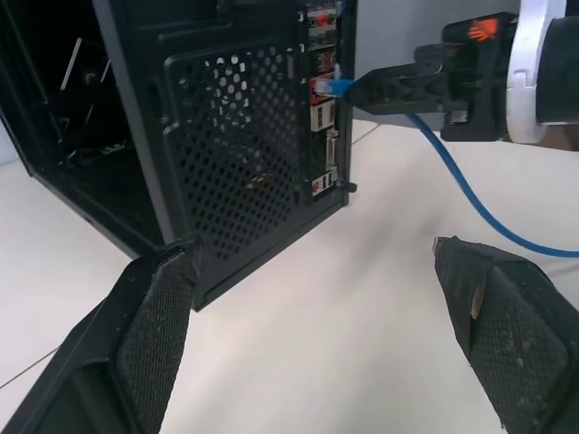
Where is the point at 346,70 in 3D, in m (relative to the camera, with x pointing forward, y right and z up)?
(0.291, 0.047, 0.122)

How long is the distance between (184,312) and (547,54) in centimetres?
16.8

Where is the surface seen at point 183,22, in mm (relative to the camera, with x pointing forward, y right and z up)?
(179, -54, 100)

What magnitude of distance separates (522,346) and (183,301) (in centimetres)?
7.2

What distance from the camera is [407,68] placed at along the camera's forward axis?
18.8 cm

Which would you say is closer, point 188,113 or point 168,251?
point 168,251

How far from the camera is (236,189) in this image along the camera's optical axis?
0.808 feet

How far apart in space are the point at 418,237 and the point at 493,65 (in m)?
0.183

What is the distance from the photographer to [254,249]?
0.282m

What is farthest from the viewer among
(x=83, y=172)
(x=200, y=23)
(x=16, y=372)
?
(x=83, y=172)

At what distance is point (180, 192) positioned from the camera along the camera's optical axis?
0.697ft

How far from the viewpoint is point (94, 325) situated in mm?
62

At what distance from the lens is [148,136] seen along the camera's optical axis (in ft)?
0.610

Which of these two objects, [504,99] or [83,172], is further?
[83,172]

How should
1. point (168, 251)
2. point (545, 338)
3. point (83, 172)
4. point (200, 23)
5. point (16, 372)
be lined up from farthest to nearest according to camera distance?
point (83, 172), point (16, 372), point (200, 23), point (168, 251), point (545, 338)

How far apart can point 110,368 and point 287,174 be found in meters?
0.234

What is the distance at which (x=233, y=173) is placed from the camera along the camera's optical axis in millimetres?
239

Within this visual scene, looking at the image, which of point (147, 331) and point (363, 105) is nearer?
point (147, 331)

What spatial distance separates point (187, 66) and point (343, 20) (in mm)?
140

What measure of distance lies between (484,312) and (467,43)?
13.7 centimetres

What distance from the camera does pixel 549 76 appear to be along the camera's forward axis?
14.4cm

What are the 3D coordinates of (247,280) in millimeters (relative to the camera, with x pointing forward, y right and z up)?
(284, -34, -49)

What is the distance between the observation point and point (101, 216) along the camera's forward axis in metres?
0.354
